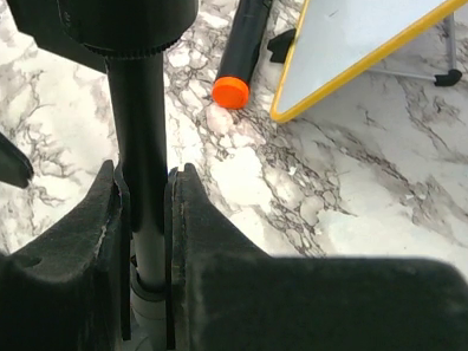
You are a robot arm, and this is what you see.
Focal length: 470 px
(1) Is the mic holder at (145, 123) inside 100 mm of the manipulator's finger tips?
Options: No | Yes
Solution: Yes
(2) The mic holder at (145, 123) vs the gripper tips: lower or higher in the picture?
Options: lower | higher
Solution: higher
